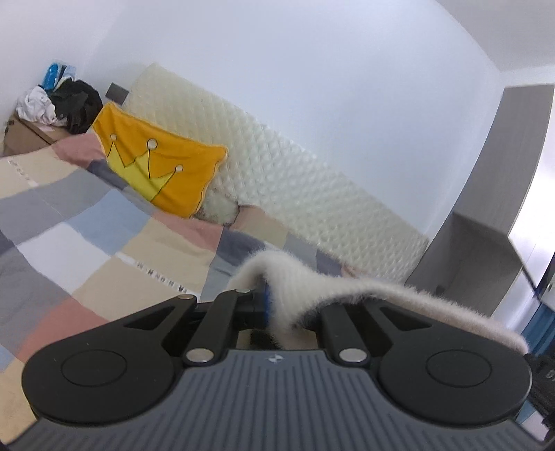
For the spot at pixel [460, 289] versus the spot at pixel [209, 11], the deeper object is the spot at pixel [460, 289].
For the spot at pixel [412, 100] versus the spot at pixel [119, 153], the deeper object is the spot at pixel [412, 100].
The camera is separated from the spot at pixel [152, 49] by 1.07 m.
